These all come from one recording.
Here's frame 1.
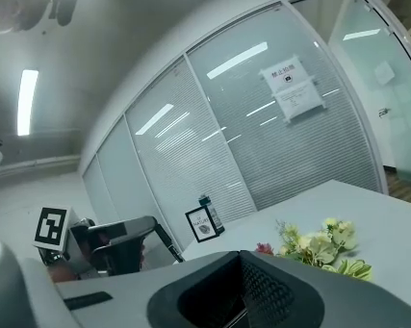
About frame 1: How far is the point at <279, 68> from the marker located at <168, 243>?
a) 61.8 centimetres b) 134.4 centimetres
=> b) 134.4 centimetres
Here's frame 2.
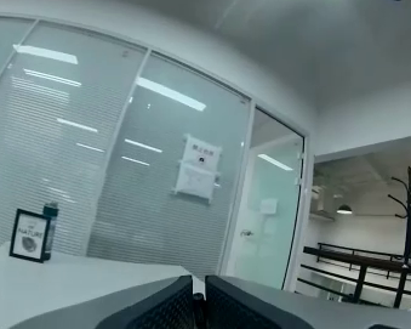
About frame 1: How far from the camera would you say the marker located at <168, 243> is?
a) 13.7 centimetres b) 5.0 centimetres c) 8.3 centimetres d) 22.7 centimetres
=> d) 22.7 centimetres
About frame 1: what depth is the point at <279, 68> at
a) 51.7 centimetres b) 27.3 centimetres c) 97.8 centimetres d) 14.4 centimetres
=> c) 97.8 centimetres
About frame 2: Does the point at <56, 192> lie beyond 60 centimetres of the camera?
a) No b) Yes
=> b) Yes
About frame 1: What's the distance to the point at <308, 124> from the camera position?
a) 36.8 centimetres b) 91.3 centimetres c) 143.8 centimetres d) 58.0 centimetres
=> b) 91.3 centimetres
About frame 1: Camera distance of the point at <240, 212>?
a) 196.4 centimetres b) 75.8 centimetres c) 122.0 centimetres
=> c) 122.0 centimetres
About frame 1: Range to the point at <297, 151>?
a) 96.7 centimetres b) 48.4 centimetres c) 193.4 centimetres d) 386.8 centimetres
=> a) 96.7 centimetres
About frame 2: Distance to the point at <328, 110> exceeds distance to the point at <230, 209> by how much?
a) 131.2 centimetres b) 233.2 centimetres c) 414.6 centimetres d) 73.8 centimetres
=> d) 73.8 centimetres
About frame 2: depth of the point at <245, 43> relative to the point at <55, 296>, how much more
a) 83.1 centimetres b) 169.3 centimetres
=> b) 169.3 centimetres
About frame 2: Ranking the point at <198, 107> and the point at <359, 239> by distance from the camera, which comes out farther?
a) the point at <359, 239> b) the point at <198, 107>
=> a) the point at <359, 239>
